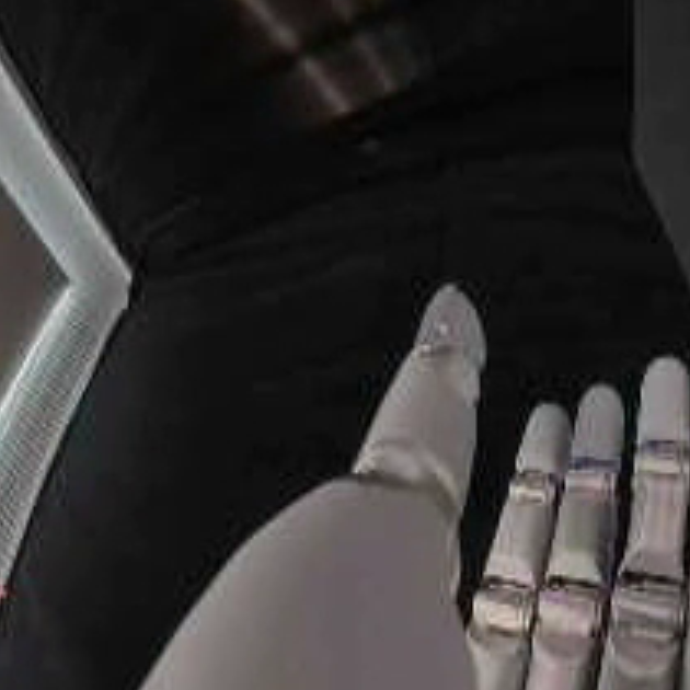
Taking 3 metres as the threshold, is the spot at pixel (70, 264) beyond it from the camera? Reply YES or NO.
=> NO
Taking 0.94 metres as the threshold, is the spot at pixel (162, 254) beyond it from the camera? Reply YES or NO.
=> YES
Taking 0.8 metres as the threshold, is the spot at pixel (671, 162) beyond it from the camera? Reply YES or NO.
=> NO
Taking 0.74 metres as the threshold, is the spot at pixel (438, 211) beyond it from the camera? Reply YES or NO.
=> YES
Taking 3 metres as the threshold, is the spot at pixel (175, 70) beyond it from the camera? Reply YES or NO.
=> NO
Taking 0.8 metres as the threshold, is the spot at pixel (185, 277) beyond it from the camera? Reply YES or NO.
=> YES
